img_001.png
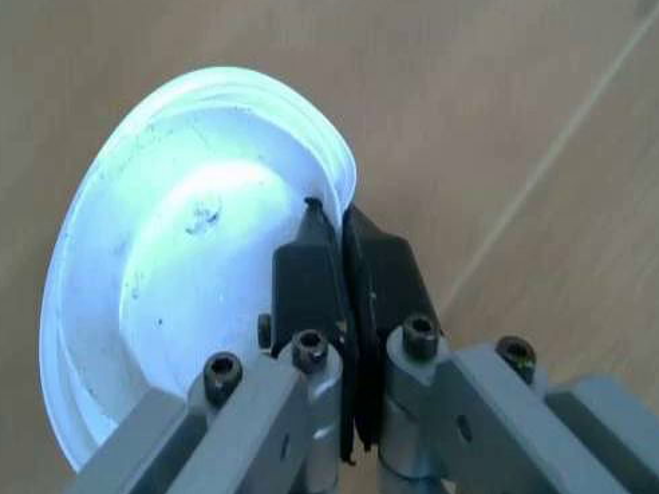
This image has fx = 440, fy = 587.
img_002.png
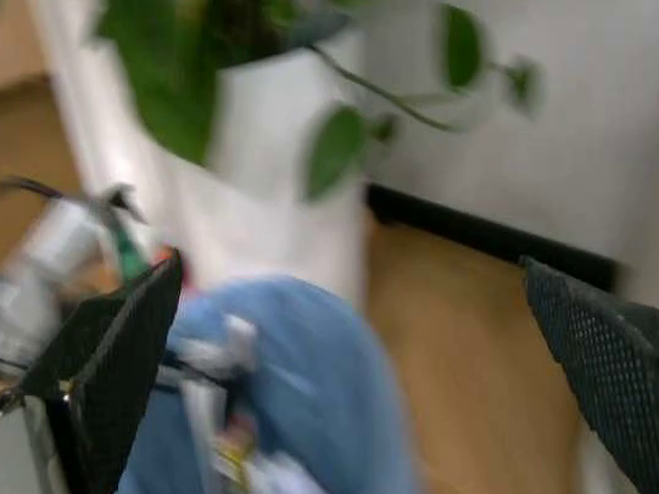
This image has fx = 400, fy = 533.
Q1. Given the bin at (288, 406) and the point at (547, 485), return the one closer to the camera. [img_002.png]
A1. The bin at (288, 406).

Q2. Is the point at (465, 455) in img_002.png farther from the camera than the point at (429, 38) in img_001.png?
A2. Yep.

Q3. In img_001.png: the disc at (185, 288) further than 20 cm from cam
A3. Nope.

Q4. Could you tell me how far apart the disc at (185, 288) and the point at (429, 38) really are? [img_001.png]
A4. 15.2 cm.

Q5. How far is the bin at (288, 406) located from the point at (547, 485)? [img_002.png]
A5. 43.4 cm.

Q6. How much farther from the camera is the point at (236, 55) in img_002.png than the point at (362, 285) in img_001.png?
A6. 39.2 cm.

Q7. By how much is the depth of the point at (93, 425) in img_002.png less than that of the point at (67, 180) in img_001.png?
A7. 14.4 cm.

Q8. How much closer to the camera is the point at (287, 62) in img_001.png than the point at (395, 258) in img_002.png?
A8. 71.2 cm.

